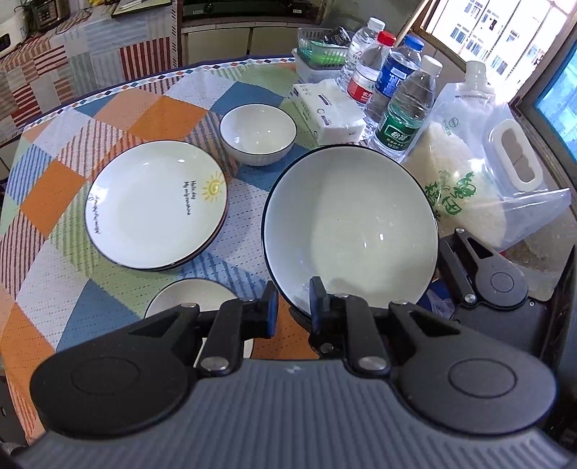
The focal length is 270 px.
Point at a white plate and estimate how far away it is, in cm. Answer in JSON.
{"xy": [157, 204], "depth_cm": 34.2}
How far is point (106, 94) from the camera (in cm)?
46.1
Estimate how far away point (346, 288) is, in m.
0.168
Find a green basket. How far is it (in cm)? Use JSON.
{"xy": [319, 57], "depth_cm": 50.0}
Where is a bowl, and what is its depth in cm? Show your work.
Location: (259, 134)
Endpoints: (220, 134), (296, 134)
Apparent size = 296 - 220 = 76 px
Actual size ~ 11.5 cm
Depth = focal length * actual size / apparent size = 270 * 11.5 / 76 = 40.9 cm
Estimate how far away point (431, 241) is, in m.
0.166
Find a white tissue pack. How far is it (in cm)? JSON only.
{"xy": [335, 119], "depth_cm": 44.7}
